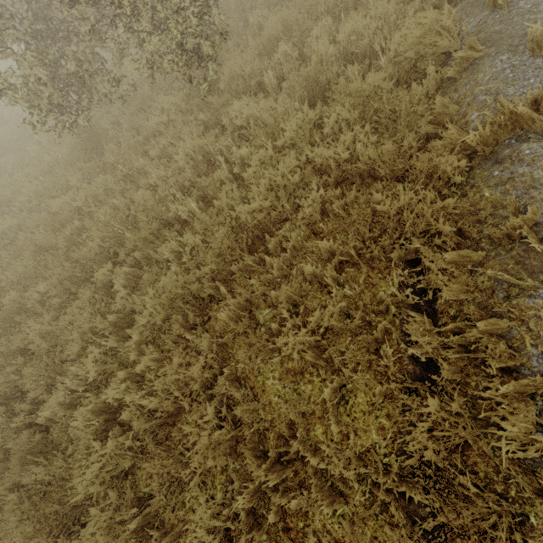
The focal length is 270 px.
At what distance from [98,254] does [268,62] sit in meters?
4.75

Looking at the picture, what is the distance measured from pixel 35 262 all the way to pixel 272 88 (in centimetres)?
571

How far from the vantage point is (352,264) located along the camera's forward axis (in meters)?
3.14

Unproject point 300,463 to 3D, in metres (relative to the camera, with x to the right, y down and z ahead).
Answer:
(0.28, 1.81, 2.55)

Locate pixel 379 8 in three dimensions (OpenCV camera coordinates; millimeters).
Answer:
(1517, -3694, 3807)

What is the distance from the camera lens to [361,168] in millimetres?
3328

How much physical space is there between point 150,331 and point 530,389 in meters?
3.91

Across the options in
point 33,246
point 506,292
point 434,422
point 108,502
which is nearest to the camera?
point 434,422

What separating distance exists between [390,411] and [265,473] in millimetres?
1232

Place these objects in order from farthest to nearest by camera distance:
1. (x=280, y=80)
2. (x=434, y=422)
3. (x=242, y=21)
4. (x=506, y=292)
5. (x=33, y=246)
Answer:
(x=242, y=21), (x=33, y=246), (x=280, y=80), (x=506, y=292), (x=434, y=422)

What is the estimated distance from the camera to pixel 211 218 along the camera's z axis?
4055mm

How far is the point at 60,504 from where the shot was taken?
9.95ft

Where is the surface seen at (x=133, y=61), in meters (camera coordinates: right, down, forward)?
(-2.72, -4.14, 5.35)

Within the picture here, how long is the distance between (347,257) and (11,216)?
9179mm

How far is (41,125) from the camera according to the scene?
19.7ft

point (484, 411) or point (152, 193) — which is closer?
point (484, 411)

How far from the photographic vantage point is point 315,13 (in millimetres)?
4613

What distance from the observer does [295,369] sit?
115 inches

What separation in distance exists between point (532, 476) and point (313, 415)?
1579mm

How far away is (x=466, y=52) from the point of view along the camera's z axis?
315 cm

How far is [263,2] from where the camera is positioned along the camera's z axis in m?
6.02

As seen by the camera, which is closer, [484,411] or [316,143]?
[484,411]

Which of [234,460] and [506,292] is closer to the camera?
[506,292]
